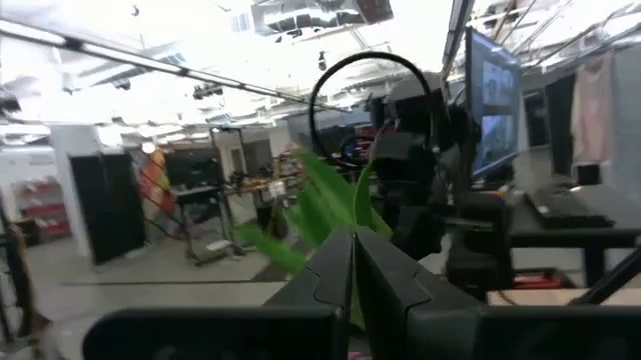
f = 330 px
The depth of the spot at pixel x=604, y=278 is 1.8 ft.
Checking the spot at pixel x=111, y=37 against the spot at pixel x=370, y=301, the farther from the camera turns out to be the spot at pixel x=111, y=37.
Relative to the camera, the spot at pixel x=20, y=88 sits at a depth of 12.8 ft.
